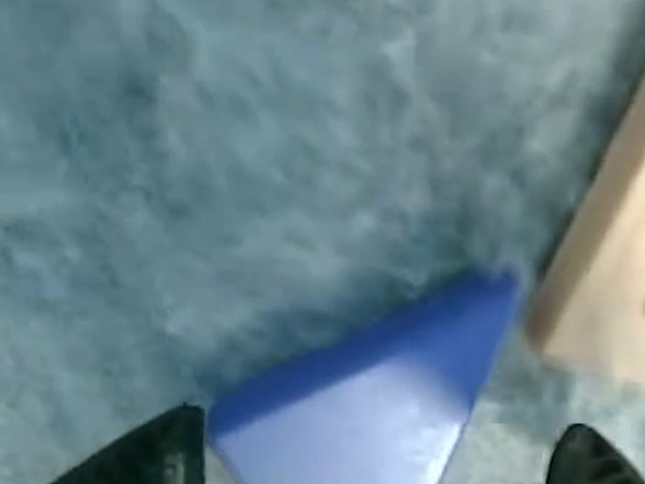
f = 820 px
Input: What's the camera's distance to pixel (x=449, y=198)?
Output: about 11.0 cm
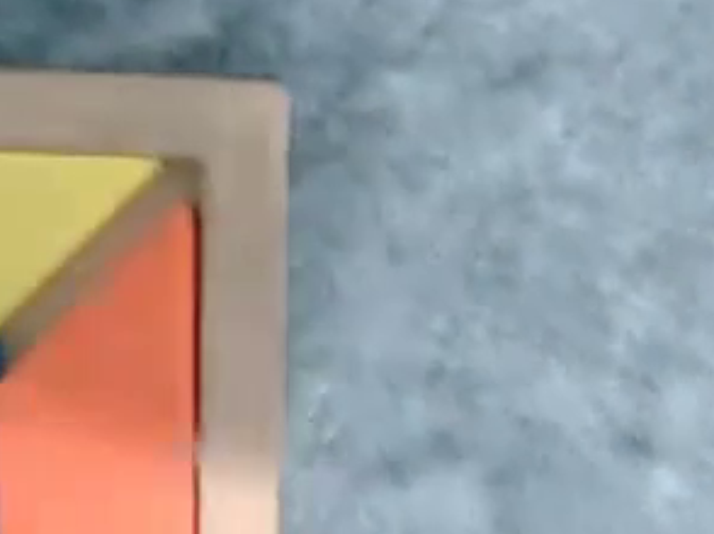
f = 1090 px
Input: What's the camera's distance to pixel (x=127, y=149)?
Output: about 13.8 cm
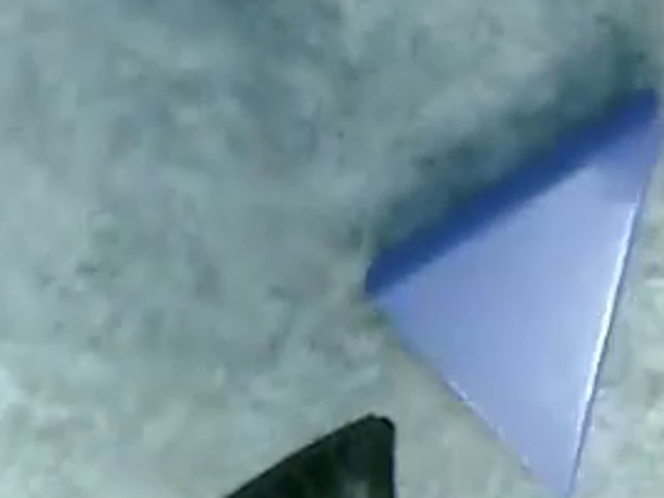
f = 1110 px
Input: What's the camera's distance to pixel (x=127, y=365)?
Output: about 16.8 cm
